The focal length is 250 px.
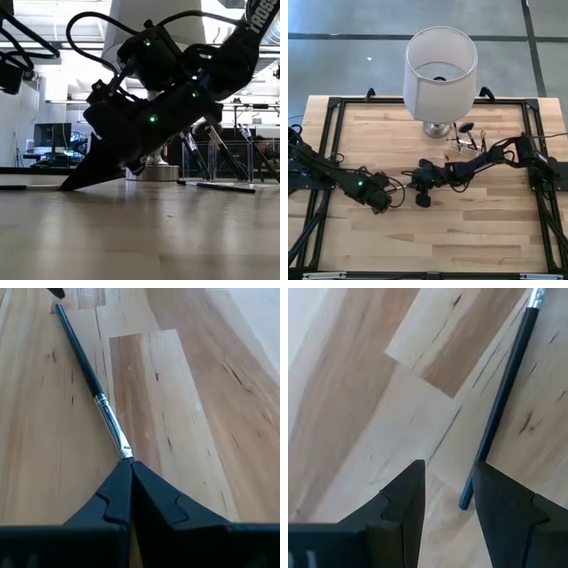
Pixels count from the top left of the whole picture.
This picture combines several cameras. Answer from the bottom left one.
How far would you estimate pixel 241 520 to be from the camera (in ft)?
0.274

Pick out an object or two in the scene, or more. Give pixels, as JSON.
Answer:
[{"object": "silver ferrule", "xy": [119, 442]}, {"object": "thin black-handled brush", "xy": [88, 373]}]

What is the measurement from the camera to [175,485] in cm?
8.9

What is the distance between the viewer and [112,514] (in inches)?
2.41

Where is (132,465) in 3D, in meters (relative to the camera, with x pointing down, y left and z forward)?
(0.014, 0.003, 0.095)

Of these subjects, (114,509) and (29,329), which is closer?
(114,509)

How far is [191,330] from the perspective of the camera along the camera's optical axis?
129 millimetres

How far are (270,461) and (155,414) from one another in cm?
4.4

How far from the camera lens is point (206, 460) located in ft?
0.306

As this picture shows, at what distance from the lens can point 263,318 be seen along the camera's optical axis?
13.2 centimetres

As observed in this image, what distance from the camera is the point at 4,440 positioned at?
0.323ft

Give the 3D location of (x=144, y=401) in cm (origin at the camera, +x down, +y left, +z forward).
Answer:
(-1.1, -0.1, 10.8)

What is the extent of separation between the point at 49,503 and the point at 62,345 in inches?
3.26

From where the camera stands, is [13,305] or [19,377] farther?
[13,305]

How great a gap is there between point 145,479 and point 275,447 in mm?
48

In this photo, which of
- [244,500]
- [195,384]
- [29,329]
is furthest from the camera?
[29,329]

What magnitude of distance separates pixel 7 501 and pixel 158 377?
0.260 ft

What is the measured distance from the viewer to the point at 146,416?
0.104 meters
